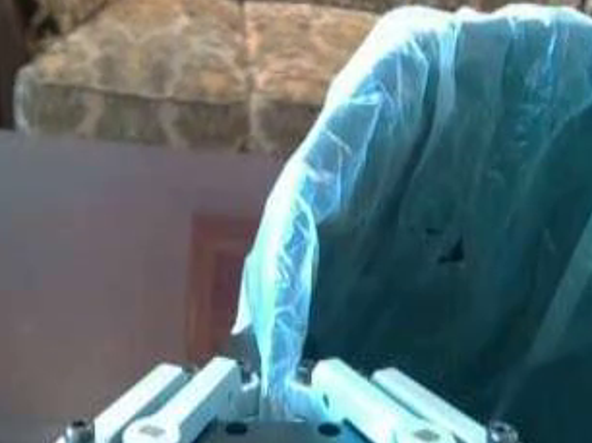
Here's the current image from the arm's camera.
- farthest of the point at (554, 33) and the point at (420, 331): the point at (420, 331)
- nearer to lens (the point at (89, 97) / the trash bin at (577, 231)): the trash bin at (577, 231)
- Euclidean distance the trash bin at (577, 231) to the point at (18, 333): 0.624m
